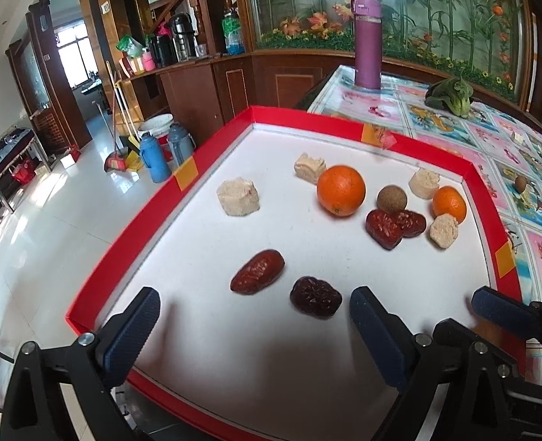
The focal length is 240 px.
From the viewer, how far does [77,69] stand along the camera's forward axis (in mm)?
2757

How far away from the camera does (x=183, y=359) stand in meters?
0.103

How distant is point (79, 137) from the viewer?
7.725 feet

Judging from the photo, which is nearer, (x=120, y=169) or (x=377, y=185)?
(x=377, y=185)

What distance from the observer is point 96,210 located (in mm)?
1410

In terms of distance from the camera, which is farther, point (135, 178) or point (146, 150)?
point (135, 178)

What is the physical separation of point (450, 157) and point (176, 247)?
0.274 m

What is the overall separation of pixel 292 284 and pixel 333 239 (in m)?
0.043

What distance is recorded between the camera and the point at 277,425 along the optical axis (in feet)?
0.264

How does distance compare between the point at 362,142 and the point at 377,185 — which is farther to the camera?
the point at 362,142

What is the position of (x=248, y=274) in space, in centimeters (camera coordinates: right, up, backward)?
(-1.2, -2.8, -12.2)

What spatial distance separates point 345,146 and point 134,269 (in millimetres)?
228

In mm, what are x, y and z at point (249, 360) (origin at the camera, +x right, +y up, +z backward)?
(-10, -70, -104)

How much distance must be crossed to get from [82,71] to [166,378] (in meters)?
5.543

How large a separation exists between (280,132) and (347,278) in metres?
0.183

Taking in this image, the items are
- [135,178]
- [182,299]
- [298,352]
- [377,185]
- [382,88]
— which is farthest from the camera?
[135,178]

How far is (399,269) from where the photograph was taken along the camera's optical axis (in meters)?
0.136

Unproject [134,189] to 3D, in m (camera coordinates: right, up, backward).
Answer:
(-0.988, 0.230, -1.523)

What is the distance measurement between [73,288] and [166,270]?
1363 millimetres

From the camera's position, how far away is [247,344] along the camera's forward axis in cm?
10.9

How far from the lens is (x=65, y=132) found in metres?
2.199

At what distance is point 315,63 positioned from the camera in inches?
43.05

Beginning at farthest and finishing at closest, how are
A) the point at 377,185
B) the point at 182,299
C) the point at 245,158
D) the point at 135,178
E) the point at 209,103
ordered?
the point at 135,178
the point at 209,103
the point at 245,158
the point at 377,185
the point at 182,299
